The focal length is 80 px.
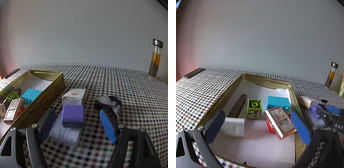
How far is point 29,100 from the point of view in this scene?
0.164 meters

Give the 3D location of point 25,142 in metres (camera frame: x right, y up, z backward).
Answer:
(-0.121, -0.123, -0.096)

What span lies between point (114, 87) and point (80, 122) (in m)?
0.185

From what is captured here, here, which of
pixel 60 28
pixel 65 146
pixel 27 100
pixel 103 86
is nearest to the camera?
pixel 65 146

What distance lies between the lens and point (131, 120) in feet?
0.484

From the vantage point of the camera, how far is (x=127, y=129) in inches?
2.46

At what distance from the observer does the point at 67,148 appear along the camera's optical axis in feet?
0.345

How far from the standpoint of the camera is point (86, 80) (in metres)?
0.295

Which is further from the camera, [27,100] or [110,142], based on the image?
[27,100]

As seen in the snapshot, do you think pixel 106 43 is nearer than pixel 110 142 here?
No

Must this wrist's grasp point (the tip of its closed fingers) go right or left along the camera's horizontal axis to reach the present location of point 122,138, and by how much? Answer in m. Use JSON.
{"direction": "right", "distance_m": 0.045}

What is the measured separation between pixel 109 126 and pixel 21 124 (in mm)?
153

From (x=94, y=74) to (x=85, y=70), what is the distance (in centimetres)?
5.8

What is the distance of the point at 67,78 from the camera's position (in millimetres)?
316

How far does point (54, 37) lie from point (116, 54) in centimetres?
35.1

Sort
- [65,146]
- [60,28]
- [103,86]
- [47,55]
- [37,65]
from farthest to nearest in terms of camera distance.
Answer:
[37,65] → [47,55] → [60,28] → [103,86] → [65,146]

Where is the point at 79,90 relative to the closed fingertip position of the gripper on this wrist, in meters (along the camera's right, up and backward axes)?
(-0.003, 0.028, -0.071)

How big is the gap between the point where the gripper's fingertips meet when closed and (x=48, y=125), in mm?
60

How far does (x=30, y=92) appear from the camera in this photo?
0.610 ft

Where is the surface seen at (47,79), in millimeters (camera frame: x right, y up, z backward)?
(-143, 21, -287)

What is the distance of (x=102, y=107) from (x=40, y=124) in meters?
0.130

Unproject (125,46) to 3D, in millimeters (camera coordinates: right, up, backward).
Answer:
(214, 193, -331)

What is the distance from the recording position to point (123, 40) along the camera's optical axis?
0.318 m

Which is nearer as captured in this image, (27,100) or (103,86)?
(27,100)

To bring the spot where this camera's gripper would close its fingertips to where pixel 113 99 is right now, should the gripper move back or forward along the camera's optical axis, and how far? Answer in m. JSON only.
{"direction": "forward", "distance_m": 0.040}

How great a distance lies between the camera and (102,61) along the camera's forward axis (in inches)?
15.90

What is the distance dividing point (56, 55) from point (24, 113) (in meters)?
0.400
